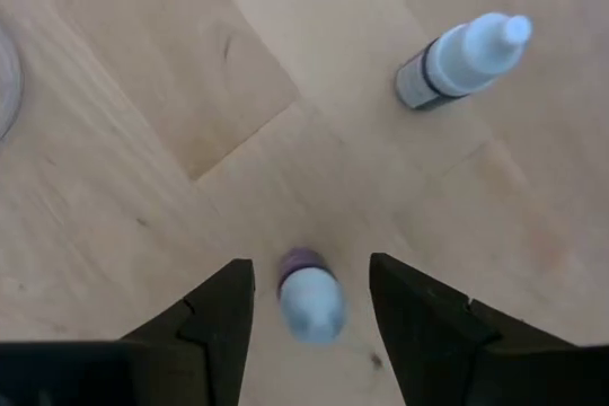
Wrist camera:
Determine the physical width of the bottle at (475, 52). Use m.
I'd estimate 0.017 m.
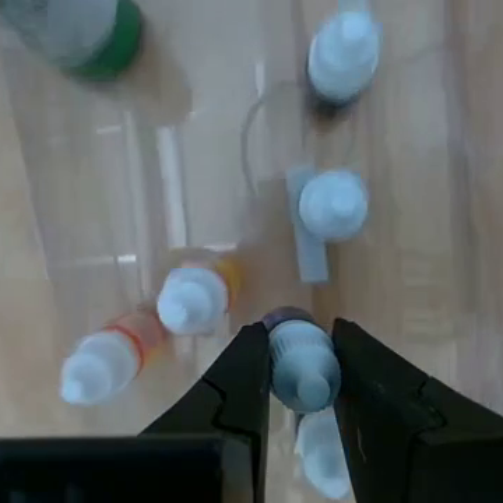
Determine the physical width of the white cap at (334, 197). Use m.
I'd estimate 0.019 m.
